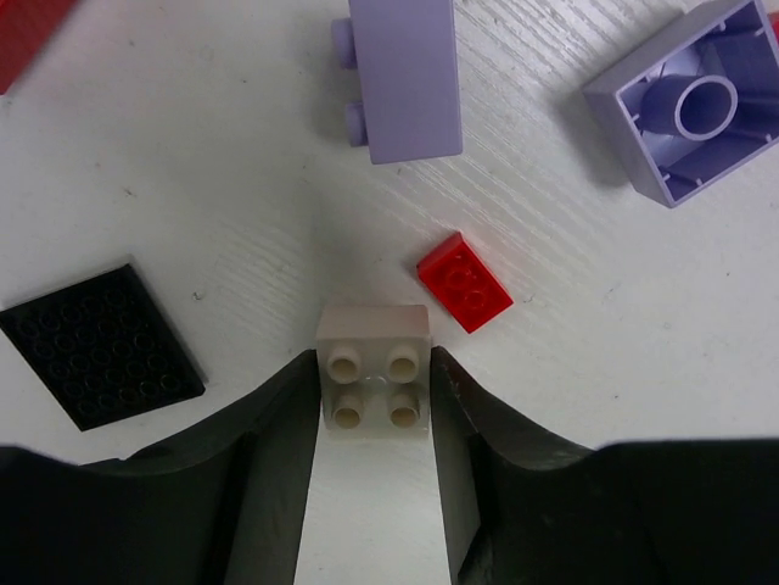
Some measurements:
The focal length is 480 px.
| the small red plate at pixel (463,282) real width | 1.6 cm. |
| the black plate at pixel (100,344) distance to camera | 15.0 cm. |
| 3D dist the black plate at pixel (100,344) to the white brick at pixel (371,332) | 8.8 cm. |
| measured depth of the small red plate at pixel (463,282) | 13.4 cm. |
| the white brick at pixel (371,332) z distance from camera | 13.4 cm. |
